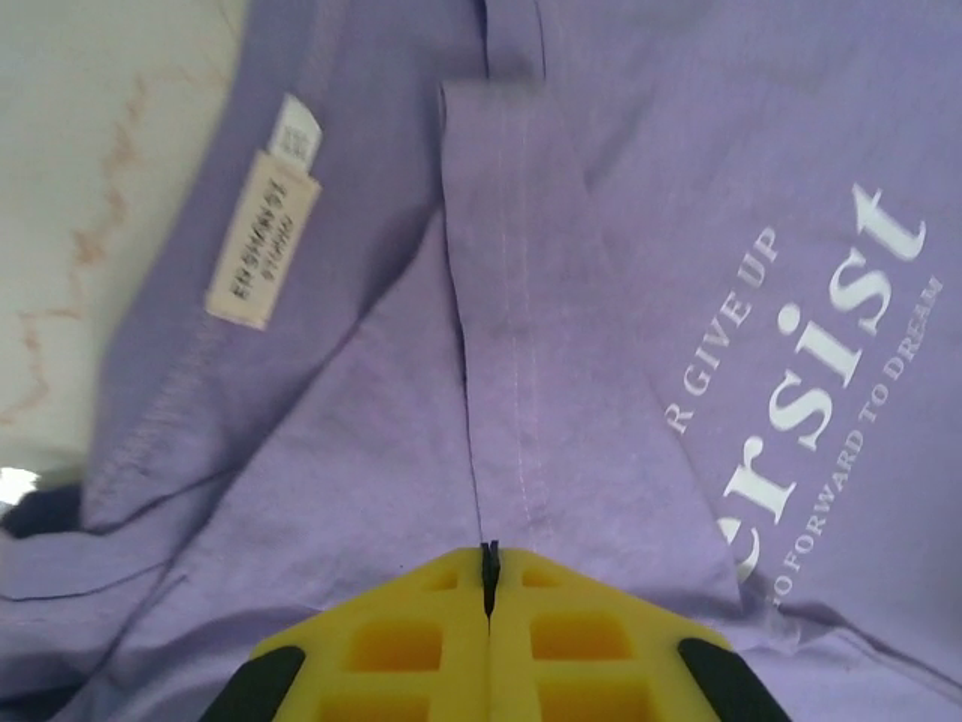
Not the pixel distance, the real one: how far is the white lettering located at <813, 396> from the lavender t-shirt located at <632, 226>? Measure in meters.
Somewhere around 0.102 m.
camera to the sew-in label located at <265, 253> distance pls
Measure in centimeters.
14.7 cm, roughly.
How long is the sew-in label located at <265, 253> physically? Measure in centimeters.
About 4.1 cm.
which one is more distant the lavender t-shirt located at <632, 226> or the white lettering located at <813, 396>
Probably the white lettering.
